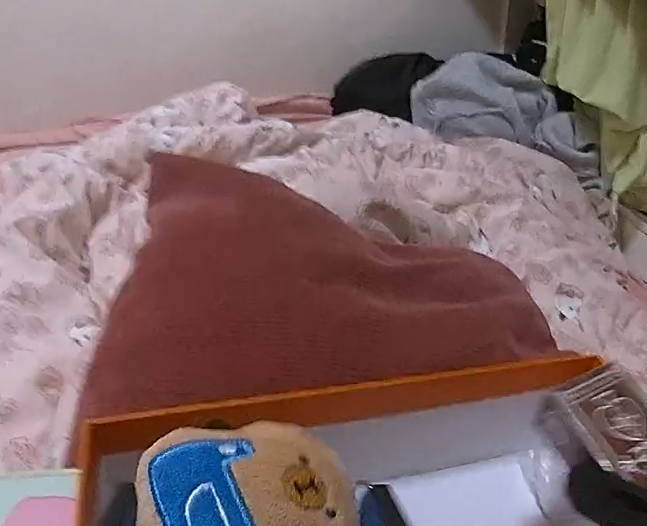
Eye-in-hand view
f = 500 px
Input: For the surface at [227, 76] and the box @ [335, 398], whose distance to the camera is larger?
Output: the surface at [227, 76]
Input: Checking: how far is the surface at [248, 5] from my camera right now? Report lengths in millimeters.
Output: 1053mm
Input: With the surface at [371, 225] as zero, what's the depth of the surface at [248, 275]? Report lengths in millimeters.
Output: -210mm
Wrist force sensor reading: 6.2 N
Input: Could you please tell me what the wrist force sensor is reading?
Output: The wrist force sensor is reading 6.2 N.
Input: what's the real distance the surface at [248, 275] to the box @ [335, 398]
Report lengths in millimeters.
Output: 118mm
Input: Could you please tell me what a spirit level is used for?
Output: Checking whether a surface is level
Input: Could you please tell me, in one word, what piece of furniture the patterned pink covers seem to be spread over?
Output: Bed
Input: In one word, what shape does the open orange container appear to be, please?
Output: Rectangular
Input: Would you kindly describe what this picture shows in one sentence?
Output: An open orange box holding a tan plush toy with a blue patch and some other items sits in front of a reddish-brown cushion or cloth on a bed with pink patterned covers, with clothes piled behind.
